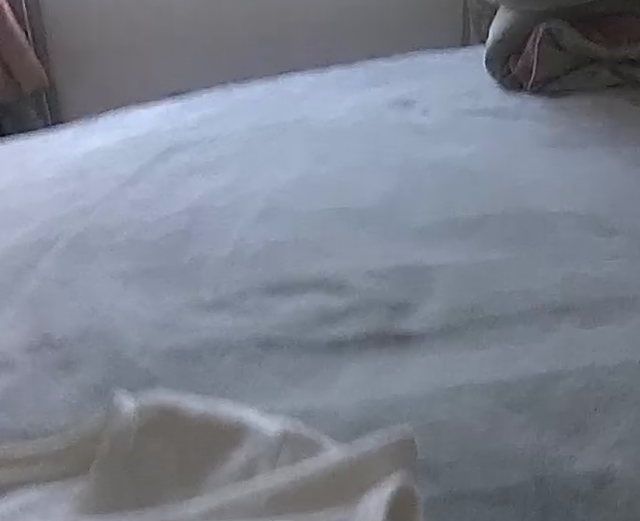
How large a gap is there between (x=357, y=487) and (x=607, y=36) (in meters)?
0.708

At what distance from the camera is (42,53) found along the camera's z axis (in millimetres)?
2317

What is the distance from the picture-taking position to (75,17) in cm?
230.3

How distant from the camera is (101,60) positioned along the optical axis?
92.19 inches

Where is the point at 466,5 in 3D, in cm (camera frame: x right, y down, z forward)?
(43.6, -80.7, 203.9)

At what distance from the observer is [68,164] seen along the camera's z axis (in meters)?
0.916

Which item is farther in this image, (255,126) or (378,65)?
(378,65)

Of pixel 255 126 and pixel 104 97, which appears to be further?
pixel 104 97

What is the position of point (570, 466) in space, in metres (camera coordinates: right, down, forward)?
(0.078, 0.062, 0.199)

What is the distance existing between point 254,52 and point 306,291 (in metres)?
2.049

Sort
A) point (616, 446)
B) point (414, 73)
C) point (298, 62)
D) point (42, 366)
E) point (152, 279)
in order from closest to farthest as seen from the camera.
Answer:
point (616, 446)
point (42, 366)
point (152, 279)
point (414, 73)
point (298, 62)

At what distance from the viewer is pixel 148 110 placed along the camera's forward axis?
1233 mm

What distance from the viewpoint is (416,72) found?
3.363ft

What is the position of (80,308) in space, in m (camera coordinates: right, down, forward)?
(-0.146, 0.025, 0.409)

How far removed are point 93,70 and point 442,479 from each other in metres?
2.433

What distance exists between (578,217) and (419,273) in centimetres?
10.8

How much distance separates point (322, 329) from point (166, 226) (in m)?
0.245

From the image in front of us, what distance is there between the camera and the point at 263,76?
7.504 ft

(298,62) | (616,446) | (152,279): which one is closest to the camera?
(616,446)

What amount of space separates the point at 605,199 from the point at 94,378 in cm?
31.0

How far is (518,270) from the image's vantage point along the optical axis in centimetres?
33.6

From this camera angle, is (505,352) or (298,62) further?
(298,62)

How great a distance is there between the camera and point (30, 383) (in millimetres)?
327
